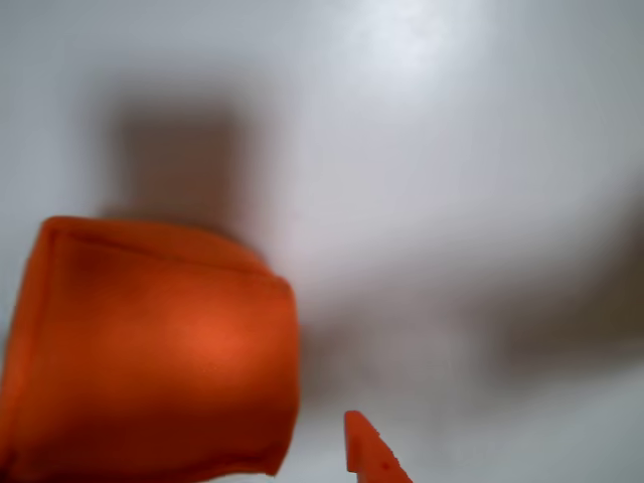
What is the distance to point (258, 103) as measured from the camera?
0.308 feet

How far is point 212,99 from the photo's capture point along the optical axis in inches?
3.65

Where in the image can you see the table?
(453, 151)

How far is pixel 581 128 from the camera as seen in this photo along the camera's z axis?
0.102 meters
